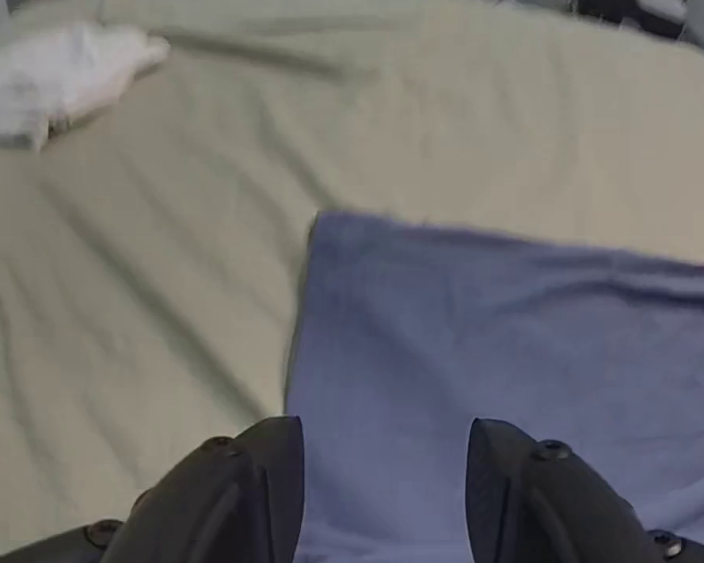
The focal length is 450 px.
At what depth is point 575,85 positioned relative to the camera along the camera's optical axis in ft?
1.641

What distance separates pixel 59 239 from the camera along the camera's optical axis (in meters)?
0.304

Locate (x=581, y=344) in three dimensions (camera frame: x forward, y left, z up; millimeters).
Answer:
(268, -149, -44)

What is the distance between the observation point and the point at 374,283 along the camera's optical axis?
29.1 cm

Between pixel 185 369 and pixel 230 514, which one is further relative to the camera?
pixel 185 369

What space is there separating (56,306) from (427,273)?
0.844 ft

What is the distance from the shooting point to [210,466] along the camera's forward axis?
82mm

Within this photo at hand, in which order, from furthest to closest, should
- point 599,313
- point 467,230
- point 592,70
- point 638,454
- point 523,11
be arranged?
point 523,11 > point 592,70 > point 467,230 > point 599,313 > point 638,454

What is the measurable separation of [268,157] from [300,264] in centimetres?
12.2

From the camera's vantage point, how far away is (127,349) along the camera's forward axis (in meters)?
0.255

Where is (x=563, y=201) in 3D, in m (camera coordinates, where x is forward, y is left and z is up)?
(0.352, -0.181, 0.067)

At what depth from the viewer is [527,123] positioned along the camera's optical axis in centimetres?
42.5

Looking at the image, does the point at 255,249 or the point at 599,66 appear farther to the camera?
the point at 599,66

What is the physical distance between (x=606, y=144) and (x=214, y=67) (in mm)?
456

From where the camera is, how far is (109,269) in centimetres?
29.0

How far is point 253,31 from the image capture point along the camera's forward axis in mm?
539

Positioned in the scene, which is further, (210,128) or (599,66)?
(599,66)

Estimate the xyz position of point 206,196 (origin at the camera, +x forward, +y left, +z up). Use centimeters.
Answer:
(33.7, 11.5, 6.4)

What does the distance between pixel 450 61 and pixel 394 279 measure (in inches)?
14.20

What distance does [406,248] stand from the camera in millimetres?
311

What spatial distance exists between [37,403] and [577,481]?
0.930 feet

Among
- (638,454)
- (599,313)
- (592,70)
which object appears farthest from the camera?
(592,70)
